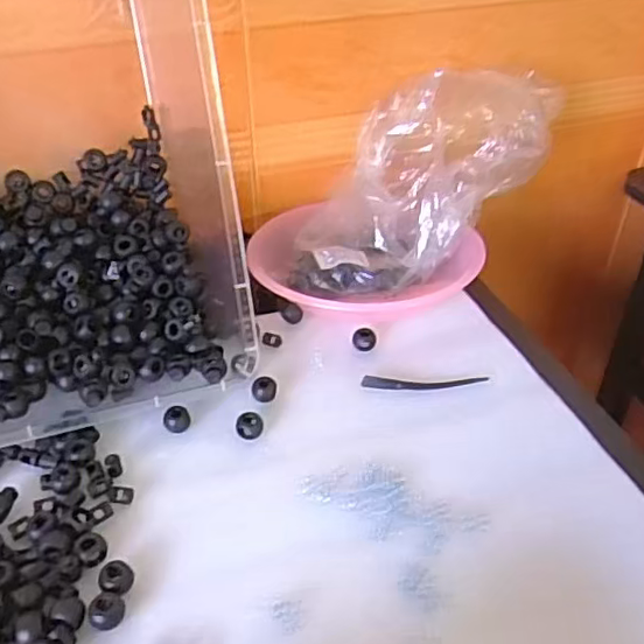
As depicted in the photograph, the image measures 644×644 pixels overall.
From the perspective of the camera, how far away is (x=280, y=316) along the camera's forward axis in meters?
0.54

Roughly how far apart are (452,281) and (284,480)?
230mm

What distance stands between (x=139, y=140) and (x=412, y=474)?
319 mm

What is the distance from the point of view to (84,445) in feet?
1.40

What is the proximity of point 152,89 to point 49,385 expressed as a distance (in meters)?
0.23

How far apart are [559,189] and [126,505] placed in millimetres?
600

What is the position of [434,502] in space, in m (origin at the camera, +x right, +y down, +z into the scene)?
(0.066, 0.106, 0.403)

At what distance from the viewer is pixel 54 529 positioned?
0.38 metres

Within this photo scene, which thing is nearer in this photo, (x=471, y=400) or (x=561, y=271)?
(x=471, y=400)

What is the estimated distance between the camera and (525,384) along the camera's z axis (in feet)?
1.56

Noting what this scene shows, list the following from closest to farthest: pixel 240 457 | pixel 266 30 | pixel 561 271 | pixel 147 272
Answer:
1. pixel 240 457
2. pixel 147 272
3. pixel 266 30
4. pixel 561 271

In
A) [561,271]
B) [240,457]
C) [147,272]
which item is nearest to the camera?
[240,457]

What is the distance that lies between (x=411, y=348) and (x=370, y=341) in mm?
31

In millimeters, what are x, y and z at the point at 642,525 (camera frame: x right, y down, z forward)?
(177, 112, 377)

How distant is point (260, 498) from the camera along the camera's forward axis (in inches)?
16.04

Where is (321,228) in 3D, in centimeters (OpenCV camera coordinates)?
(-0.1, -8.3, 60.7)

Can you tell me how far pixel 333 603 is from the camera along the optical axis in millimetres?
351

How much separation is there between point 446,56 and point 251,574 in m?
0.48

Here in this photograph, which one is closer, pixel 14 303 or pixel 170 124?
pixel 14 303

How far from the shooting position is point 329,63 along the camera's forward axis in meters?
0.59

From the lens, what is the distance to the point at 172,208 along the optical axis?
0.54 m

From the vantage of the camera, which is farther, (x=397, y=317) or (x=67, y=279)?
(x=397, y=317)

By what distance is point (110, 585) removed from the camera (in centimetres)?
35.5
